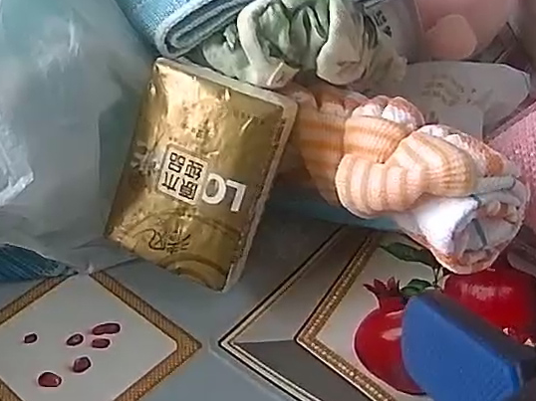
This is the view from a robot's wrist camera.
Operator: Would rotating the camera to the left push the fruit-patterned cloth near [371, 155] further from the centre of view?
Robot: yes
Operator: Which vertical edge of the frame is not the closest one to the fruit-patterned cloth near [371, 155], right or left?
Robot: left
